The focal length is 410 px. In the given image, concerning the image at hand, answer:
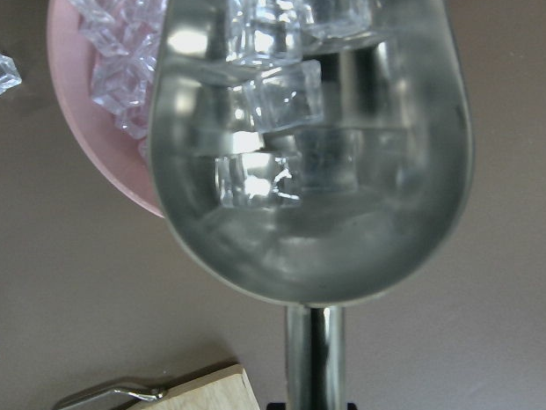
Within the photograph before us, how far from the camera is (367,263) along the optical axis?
5.29 inches

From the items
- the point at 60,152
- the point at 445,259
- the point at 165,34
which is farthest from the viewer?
the point at 445,259

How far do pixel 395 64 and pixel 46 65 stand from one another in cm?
25.3

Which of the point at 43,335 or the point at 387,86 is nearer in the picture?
the point at 387,86

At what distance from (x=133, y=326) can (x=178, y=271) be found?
0.06m

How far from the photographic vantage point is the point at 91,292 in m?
0.31

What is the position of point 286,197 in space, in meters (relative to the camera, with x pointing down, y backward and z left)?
(-0.003, -0.144, -0.005)

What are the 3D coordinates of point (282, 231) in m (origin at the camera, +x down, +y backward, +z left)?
(0.009, -0.141, -0.003)

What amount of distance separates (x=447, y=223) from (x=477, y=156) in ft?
0.69

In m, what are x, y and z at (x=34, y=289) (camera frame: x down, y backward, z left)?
(0.063, -0.304, 0.177)

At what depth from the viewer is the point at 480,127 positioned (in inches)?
12.33

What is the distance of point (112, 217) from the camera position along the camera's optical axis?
0.30 metres

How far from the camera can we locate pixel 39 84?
0.958 ft

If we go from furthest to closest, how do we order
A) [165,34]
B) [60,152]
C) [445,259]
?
[445,259], [60,152], [165,34]

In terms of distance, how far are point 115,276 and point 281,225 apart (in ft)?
0.69

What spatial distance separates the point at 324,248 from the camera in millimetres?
138

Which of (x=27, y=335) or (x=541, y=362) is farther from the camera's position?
(x=541, y=362)

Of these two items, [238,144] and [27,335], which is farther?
[27,335]

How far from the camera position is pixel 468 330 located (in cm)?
32.7

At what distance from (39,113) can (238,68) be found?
211mm

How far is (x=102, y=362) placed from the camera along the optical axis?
31.1 centimetres

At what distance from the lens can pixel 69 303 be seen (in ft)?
1.00

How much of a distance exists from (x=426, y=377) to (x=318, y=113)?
0.27 meters
